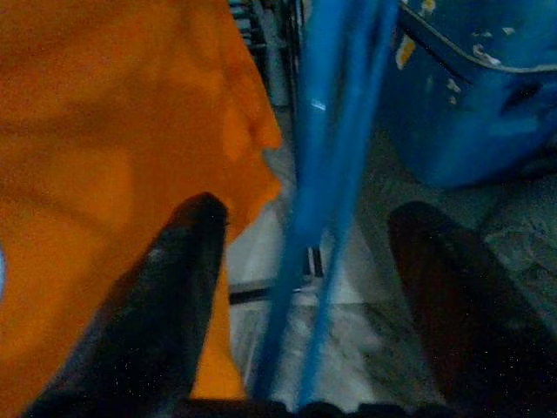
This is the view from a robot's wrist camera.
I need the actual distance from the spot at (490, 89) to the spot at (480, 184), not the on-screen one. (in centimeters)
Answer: About 16.3 cm.
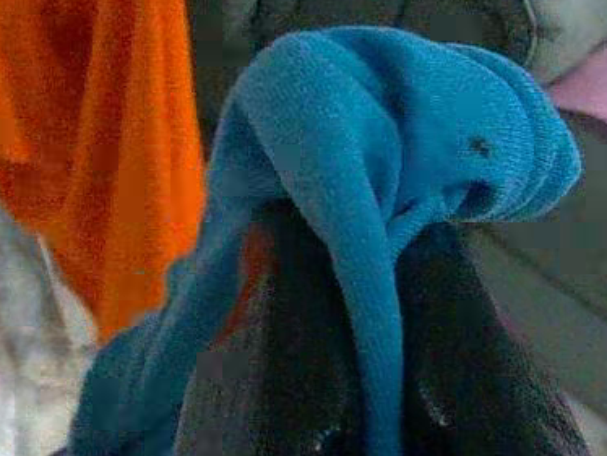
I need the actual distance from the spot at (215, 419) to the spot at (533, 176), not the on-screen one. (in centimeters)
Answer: About 5.5 cm.
